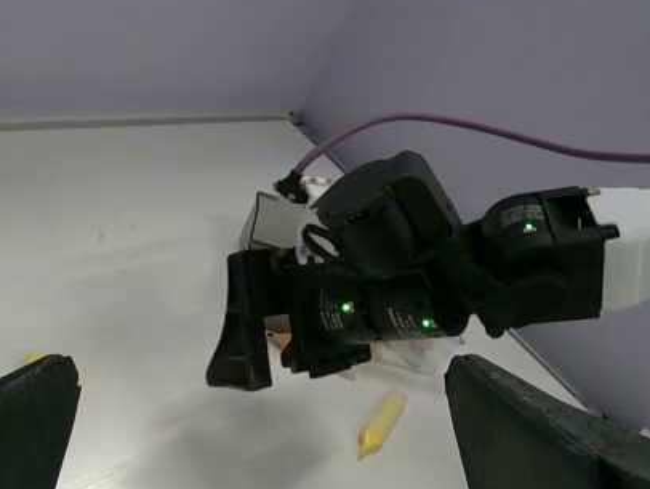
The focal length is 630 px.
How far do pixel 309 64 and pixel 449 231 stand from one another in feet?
2.424

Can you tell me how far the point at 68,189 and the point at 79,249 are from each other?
0.304ft

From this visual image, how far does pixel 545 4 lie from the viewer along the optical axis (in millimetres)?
825

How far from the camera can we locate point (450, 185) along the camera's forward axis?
3.119 feet

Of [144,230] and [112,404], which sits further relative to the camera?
[144,230]

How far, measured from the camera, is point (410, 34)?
958 millimetres

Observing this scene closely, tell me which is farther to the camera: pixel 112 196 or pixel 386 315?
pixel 112 196

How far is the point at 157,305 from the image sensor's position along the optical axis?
60.3cm

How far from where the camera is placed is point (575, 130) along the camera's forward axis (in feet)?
2.699

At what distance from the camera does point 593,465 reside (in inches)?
3.20

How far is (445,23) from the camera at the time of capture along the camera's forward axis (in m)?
0.918

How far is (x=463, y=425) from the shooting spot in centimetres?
14.2

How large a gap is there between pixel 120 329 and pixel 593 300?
394 mm

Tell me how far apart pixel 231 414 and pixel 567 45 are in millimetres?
612

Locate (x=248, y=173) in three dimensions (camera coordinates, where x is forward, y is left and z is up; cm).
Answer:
(86.8, 10.6, 9.6)

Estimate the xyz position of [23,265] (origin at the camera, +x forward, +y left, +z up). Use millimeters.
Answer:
(564, 280, -19)

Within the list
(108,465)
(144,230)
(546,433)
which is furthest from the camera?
(144,230)

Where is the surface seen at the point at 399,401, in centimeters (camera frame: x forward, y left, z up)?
(65.4, -7.8, -16.5)

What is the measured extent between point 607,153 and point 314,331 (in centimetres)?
52.9

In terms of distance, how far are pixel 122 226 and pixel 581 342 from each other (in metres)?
0.613

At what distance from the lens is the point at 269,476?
514 millimetres

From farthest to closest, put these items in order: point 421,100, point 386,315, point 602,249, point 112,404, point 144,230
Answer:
point 421,100
point 144,230
point 112,404
point 386,315
point 602,249

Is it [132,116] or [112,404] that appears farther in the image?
[132,116]
